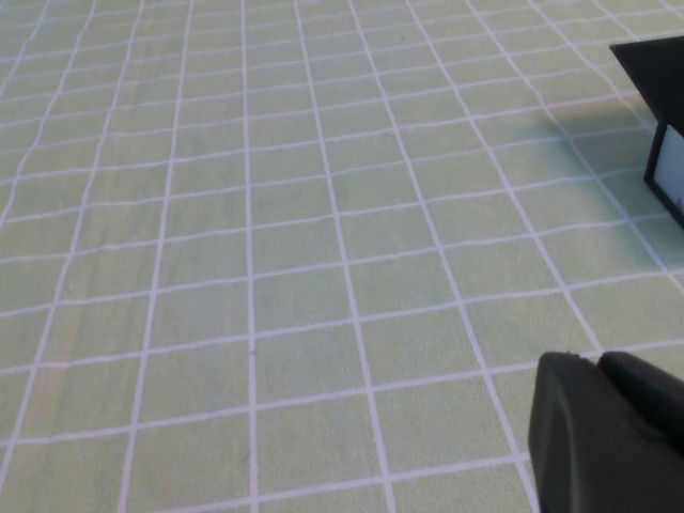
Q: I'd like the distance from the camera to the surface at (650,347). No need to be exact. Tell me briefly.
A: Depth: 27 centimeters.
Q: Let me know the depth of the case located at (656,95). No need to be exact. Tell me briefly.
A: 31 centimeters, roughly.
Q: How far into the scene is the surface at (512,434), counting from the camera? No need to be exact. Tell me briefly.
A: The depth is 24 centimeters.
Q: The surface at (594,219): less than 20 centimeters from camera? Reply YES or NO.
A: NO.
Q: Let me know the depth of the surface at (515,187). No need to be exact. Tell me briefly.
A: 36 centimeters from the camera.
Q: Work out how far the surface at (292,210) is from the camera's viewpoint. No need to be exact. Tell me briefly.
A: 36 centimeters from the camera.
